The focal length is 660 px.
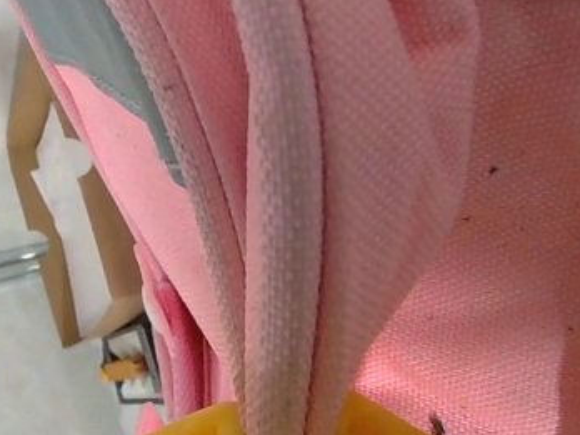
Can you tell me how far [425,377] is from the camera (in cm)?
13.5

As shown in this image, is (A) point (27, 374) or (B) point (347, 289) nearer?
(B) point (347, 289)

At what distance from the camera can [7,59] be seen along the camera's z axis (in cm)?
54.4

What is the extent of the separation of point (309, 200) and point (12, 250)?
846 mm

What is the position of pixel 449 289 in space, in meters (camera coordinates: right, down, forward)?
(0.031, 0.014, 0.129)

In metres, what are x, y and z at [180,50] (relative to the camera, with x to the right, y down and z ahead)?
(-0.011, -0.017, 0.067)

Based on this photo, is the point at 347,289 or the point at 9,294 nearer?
the point at 347,289

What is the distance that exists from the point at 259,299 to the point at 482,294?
0.246ft

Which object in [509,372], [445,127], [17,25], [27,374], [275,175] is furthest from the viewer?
[27,374]

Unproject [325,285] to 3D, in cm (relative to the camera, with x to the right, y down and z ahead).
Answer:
(0.4, 0.7, 6.9)

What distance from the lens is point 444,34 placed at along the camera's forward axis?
8.9 cm

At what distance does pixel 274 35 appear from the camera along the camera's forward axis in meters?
0.06

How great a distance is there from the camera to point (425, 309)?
0.13 metres

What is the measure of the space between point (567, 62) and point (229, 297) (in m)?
0.08

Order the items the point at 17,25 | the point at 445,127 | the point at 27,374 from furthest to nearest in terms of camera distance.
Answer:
the point at 27,374
the point at 17,25
the point at 445,127

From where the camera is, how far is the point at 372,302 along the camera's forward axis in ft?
0.25

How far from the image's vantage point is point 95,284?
1.810 ft

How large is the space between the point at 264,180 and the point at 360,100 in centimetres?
1.4

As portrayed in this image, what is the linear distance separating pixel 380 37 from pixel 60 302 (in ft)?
1.99

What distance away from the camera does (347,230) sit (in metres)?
0.07

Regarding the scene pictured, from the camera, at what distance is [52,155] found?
0.59 m
